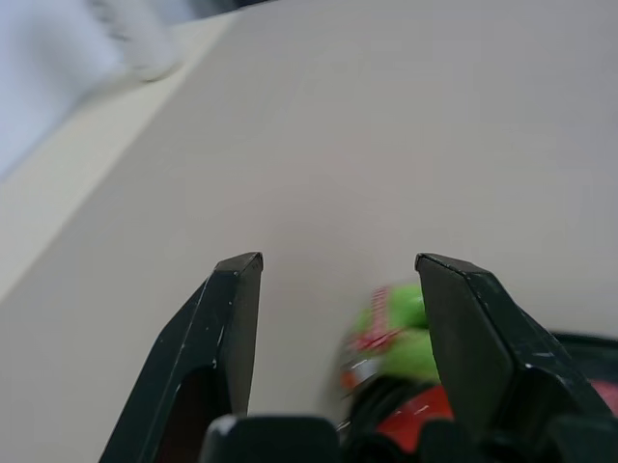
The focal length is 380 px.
Depth reading at the charm at x=395, y=333? (in centimeters) Return JSON.
Answer:
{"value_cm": 15.2}
How far away does the spot at pixel x=495, y=354 sit from the point where this was shot? (in centimeters) Return JSON.
Answer:
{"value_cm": 6.4}
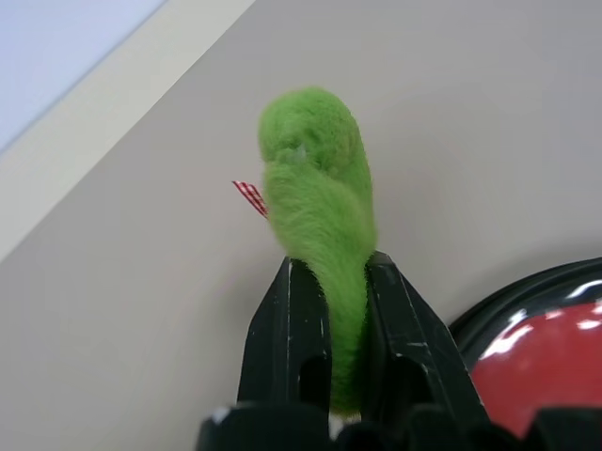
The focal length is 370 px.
Depth reading at the green zipper charm at x=316, y=178? (in centimeters) Return JSON.
Answer:
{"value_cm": 8.4}
How far away does the spot at pixel x=447, y=347 sit from the point where this was shot? (in centimeters) Return JSON.
Answer:
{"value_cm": 6.4}
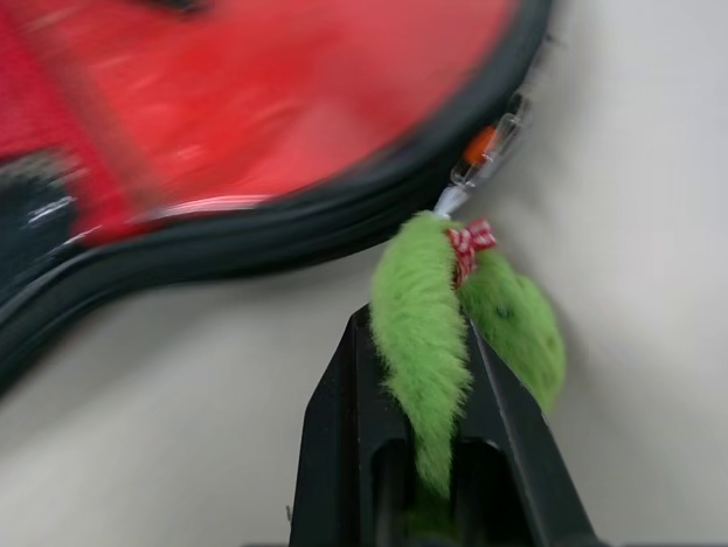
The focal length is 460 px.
Depth reading at the spot at pixel x=328, y=381? (in centimeters) Return JSON.
Answer:
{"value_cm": 6.7}
How far away does the green zipper charm at x=429, y=324 sit from the point where this was shot? (in centimeters) Return JSON.
Answer:
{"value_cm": 6.9}
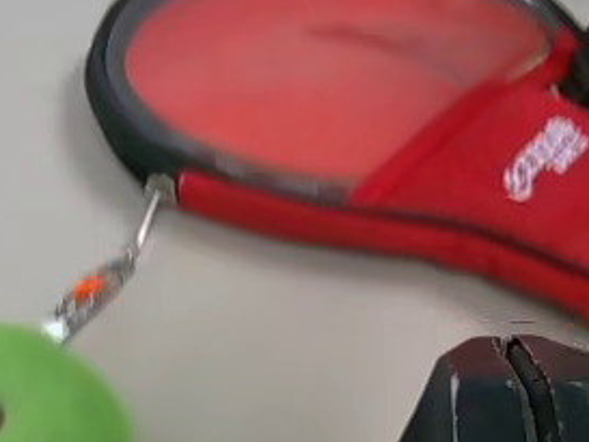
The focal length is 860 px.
Depth reading at the table tennis paddle at x=331, y=39? (in centimeters) Return JSON.
Answer:
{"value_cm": 32.5}
How far away does the spot at pixel x=400, y=330 sit from the point where this was shot? (in centimeters) Return JSON.
Answer:
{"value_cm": 23.1}
